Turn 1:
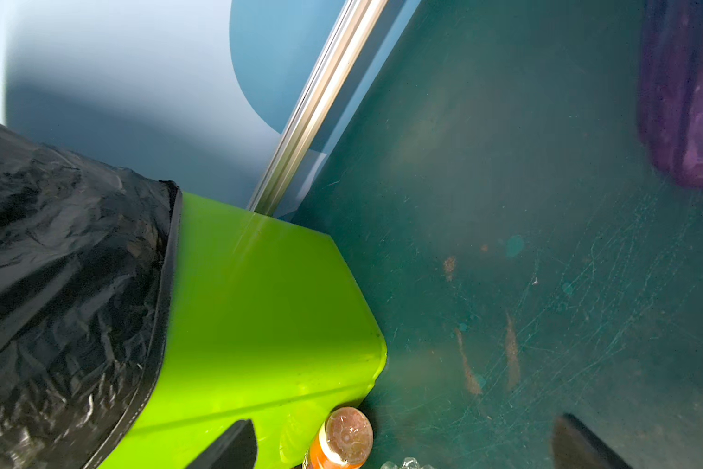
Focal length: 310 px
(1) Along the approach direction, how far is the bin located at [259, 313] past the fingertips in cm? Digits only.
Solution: 16.9
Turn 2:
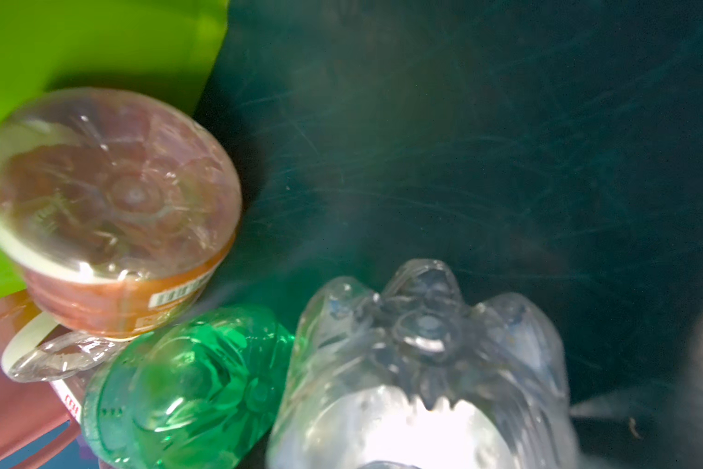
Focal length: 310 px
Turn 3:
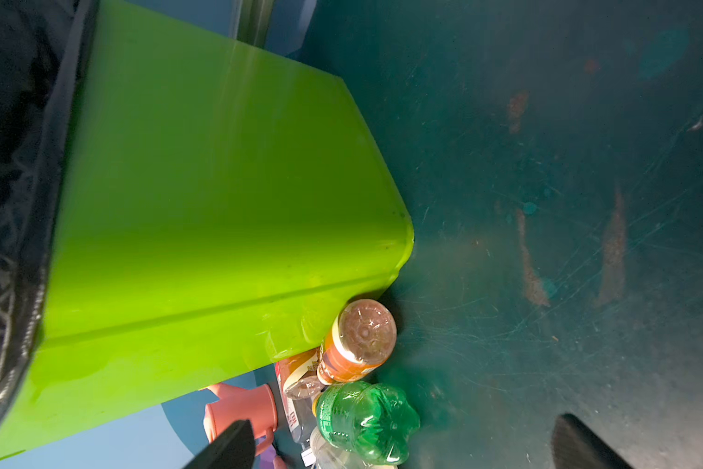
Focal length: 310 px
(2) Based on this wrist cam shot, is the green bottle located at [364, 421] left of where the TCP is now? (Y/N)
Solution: Y
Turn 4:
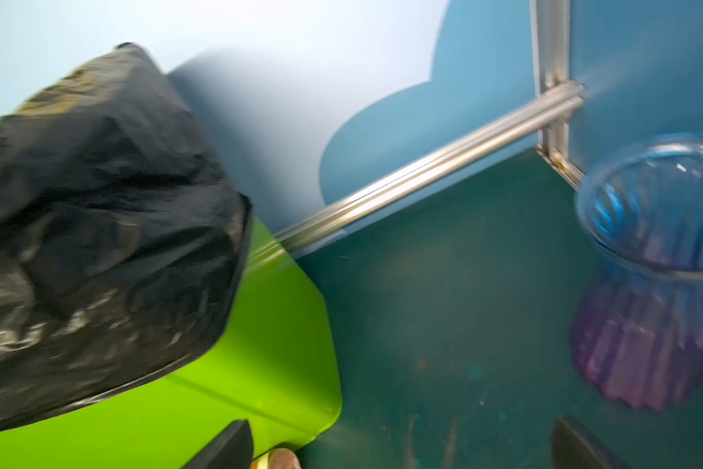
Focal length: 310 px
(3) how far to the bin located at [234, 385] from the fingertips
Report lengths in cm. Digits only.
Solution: 23.9
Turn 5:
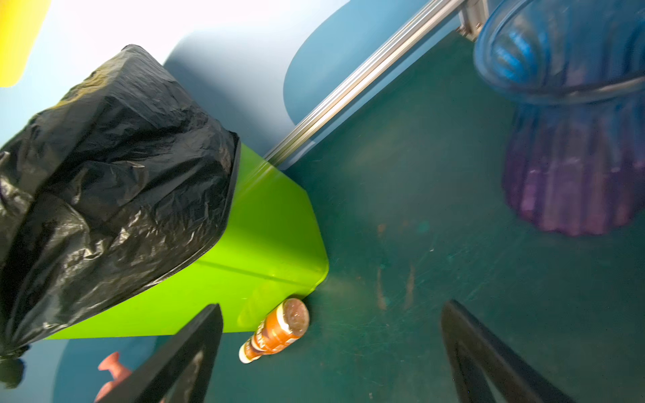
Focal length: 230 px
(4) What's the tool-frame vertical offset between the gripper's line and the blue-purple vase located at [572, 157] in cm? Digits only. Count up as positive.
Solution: +3.1
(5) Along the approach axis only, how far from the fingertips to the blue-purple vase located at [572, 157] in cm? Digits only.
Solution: 8.9
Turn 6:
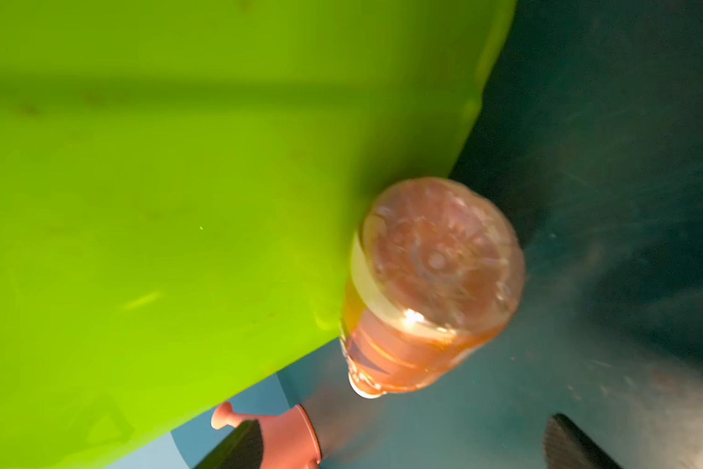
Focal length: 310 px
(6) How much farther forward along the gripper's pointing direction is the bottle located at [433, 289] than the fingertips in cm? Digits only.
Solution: 2.0
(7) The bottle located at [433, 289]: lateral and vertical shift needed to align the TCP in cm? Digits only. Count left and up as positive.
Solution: -1.4, +3.6
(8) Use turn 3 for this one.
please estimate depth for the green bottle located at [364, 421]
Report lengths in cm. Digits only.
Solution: 26.6
